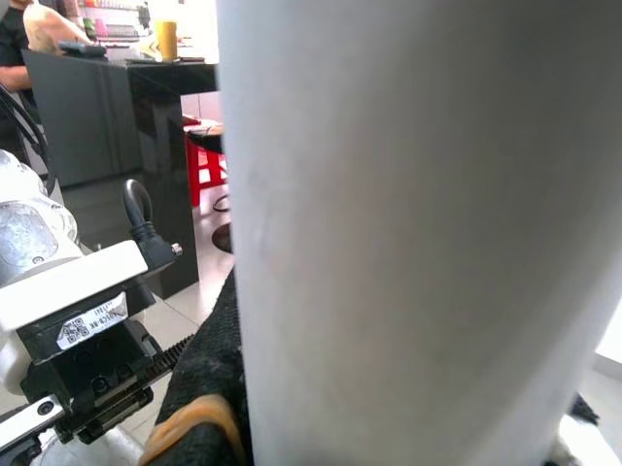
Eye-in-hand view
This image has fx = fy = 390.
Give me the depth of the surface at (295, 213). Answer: That's 0.047 meters.
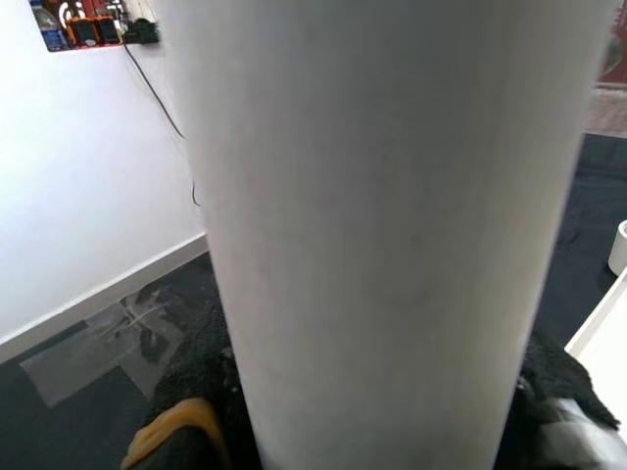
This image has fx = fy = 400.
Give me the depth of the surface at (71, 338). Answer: That's 0.309 meters.
